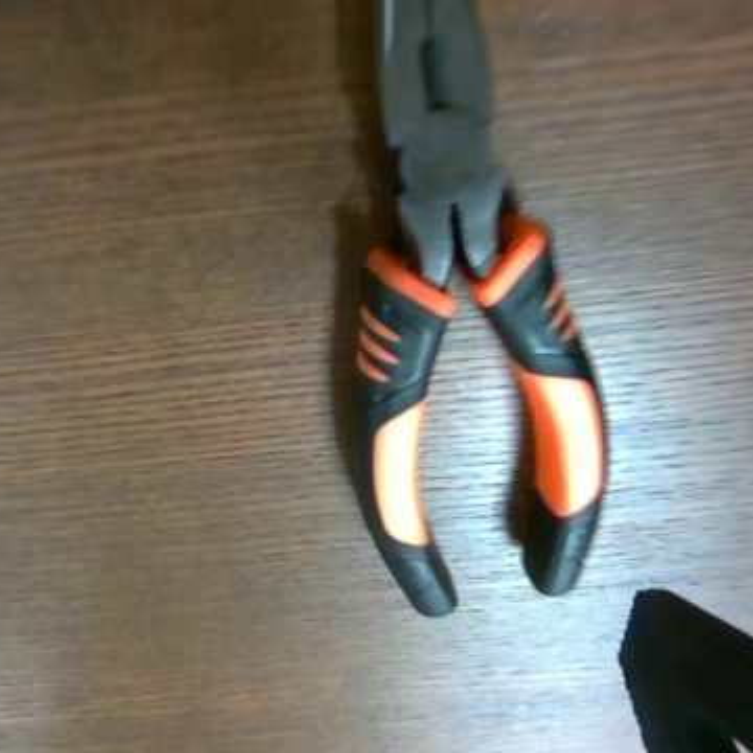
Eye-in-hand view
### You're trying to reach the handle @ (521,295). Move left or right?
right

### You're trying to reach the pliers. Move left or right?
right

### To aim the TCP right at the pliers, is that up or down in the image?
up

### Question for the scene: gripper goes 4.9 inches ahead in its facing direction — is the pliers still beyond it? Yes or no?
no

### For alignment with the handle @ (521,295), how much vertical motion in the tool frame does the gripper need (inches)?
up: 1.3

